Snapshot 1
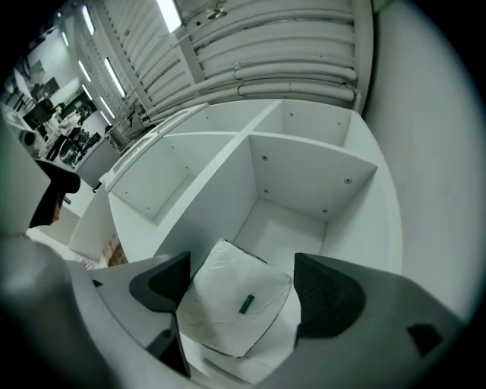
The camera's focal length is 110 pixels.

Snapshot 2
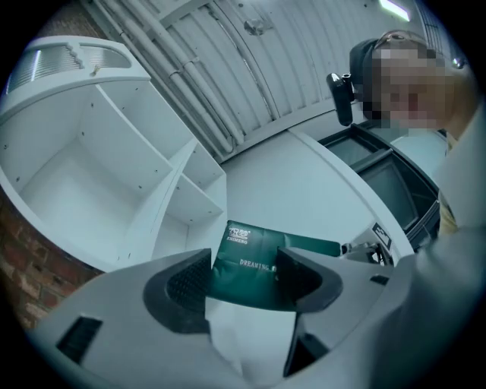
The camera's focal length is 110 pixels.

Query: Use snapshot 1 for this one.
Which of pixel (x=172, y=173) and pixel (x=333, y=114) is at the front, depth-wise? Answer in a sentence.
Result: Pixel (x=172, y=173) and pixel (x=333, y=114) differ in depth, and the closer of them is pixel (x=333, y=114).
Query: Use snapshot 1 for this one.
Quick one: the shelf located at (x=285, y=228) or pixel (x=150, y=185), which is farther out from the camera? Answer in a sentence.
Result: Of pixel (x=150, y=185) and the shelf located at (x=285, y=228), the one sitting further away is pixel (x=150, y=185).
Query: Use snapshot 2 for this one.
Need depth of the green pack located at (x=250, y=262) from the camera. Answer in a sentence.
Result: By my estimate, the green pack located at (x=250, y=262) is 9.0cm from the camera.
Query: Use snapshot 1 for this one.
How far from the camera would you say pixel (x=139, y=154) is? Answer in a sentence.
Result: The camera sees pixel (x=139, y=154) at a depth of 36.9cm.
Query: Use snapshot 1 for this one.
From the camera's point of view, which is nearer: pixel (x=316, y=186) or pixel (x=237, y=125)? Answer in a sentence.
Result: Between pixel (x=316, y=186) and pixel (x=237, y=125), the one that comes first in depth is pixel (x=316, y=186).
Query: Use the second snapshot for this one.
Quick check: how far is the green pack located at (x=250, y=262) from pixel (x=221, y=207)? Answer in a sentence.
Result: The direct distance between the green pack located at (x=250, y=262) and pixel (x=221, y=207) works out to 47.8cm.
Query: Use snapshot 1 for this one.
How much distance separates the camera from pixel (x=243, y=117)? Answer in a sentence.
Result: The depth of pixel (x=243, y=117) is 52.6cm.
